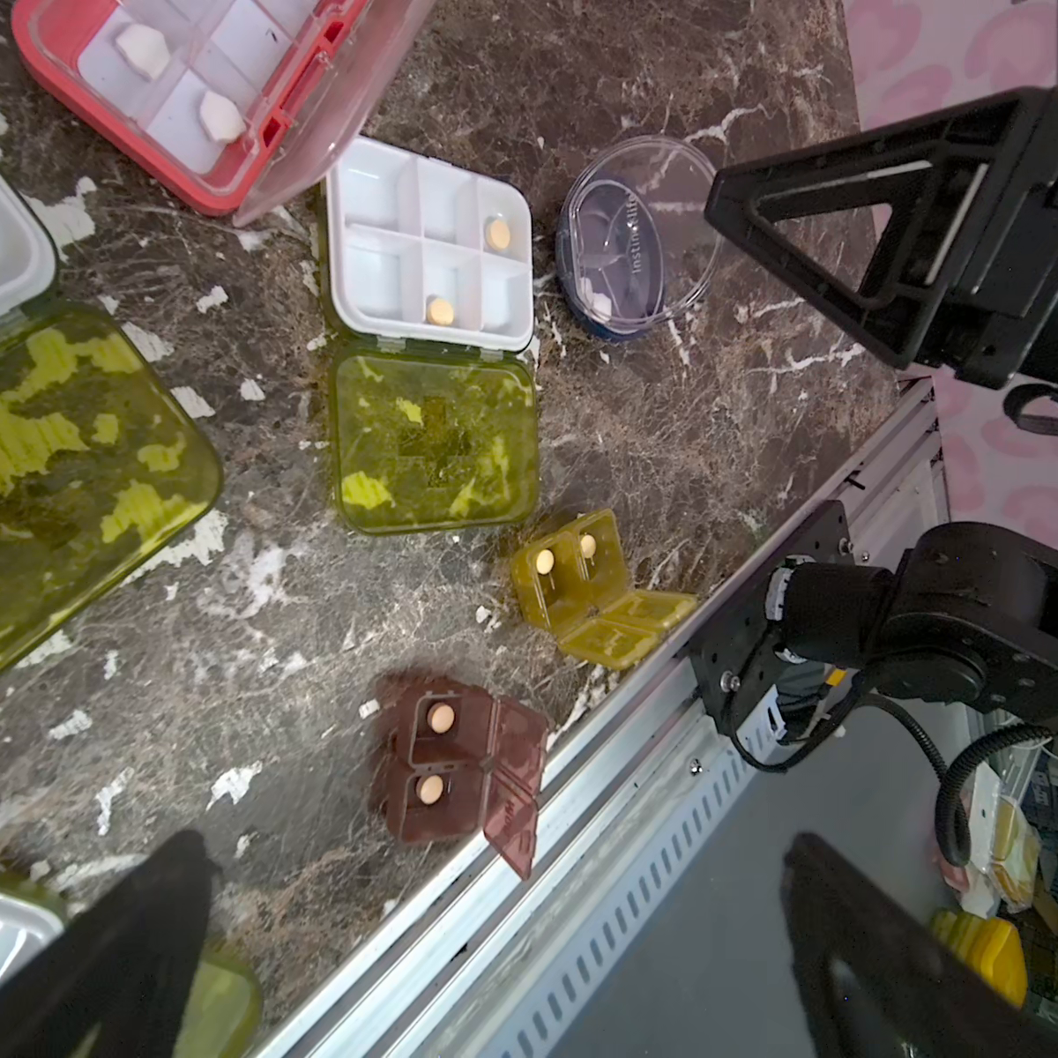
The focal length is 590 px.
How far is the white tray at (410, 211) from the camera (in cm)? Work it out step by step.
True size ≈ 6.6 cm
Edge pixels: (419, 337), (440, 162)
Size in pixels = √((440 - 419)² + (337 - 162)²) = 176 px
Depth = focal length × true size / size in pixels = 590 × 6.6 / 176 = 22.1 cm
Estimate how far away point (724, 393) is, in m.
0.382
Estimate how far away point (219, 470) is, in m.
0.200
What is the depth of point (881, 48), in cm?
50.5
